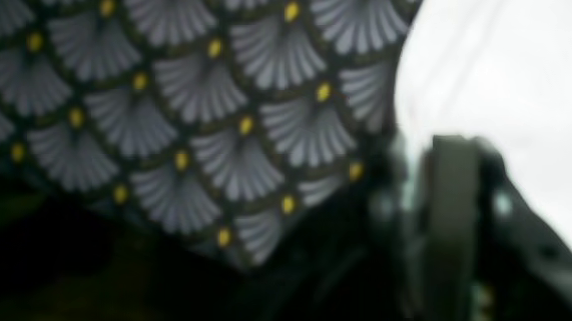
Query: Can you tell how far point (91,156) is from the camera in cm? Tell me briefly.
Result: From the viewpoint of this photo, point (91,156) is 21 centimeters away.
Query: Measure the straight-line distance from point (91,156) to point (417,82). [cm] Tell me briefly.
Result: Between point (91,156) and point (417,82), the distance is 12 centimeters.
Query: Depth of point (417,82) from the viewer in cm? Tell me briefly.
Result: Measured from the camera, point (417,82) is 16 centimeters away.
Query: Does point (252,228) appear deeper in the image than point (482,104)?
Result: yes
